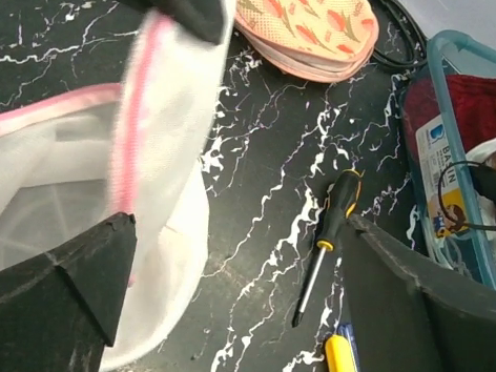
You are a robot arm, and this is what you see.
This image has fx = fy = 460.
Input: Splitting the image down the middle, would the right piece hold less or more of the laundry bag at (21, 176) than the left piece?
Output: less
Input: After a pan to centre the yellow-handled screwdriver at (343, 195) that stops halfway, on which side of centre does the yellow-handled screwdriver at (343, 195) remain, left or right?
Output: right
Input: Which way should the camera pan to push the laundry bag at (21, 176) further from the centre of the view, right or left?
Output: right
